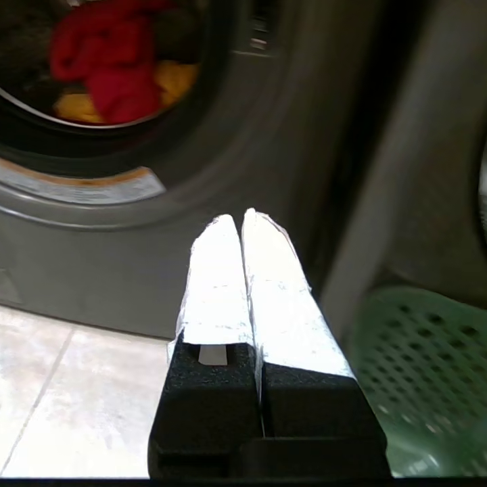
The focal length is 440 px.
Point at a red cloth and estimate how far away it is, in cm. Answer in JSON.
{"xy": [103, 58], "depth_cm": 63.5}
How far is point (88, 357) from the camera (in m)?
0.774
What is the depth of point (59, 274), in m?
0.689
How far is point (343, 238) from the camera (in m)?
0.526
